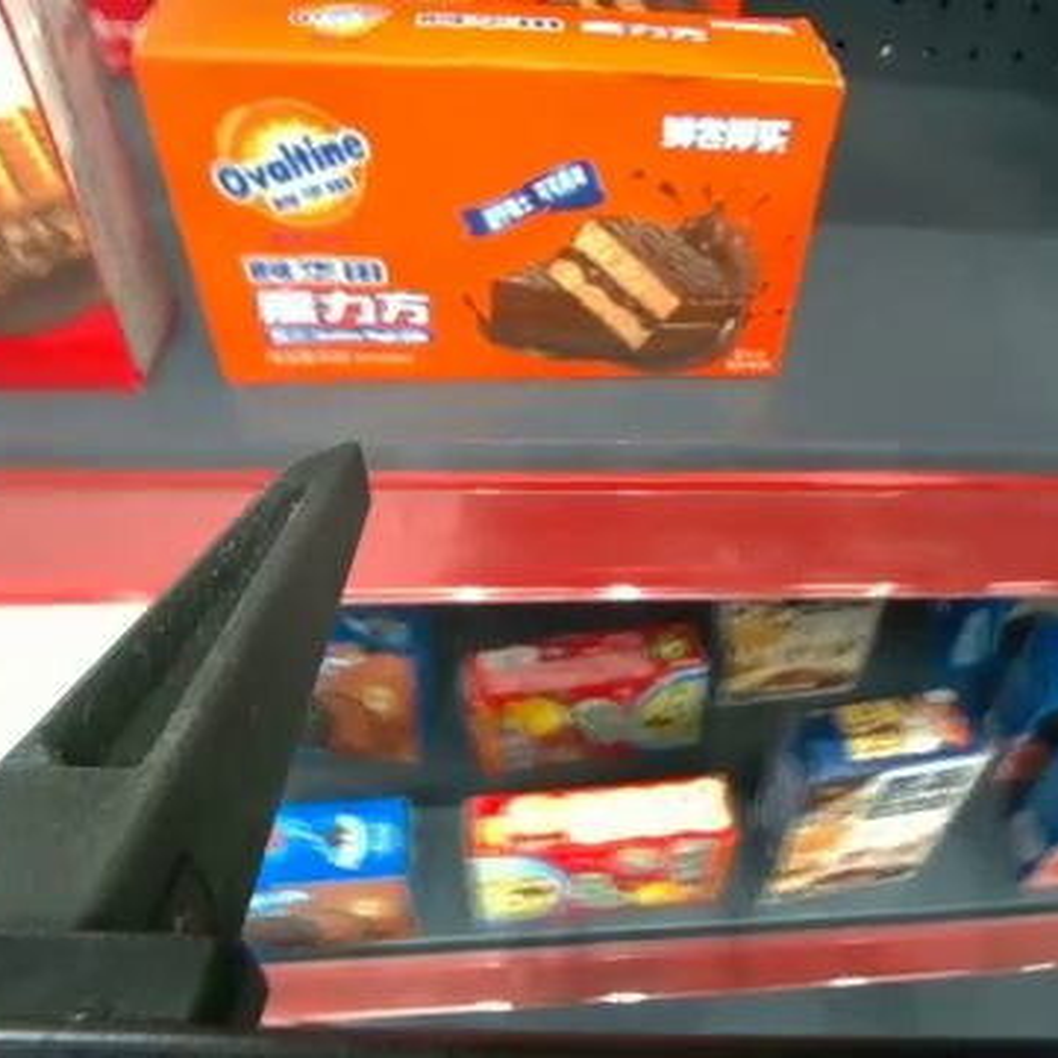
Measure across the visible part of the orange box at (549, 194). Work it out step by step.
Real size ≈ 16.5 cm
Edges: (167, 190), (816, 197)
Size in pixels = √((816 − 167)² + (197 − 190)²) = 649 px
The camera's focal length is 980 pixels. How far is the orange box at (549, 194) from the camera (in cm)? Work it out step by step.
Distance = focal length × real size ÷ size in pixels = 980 × 16.5 ÷ 649 = 24.9 cm
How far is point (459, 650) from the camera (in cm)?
60.7
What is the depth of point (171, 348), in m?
0.286
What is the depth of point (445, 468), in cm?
27.4
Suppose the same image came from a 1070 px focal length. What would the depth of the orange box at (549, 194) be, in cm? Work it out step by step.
Distance = focal length × real size ÷ size in pixels = 1070 × 16.5 ÷ 649 = 27.2 cm
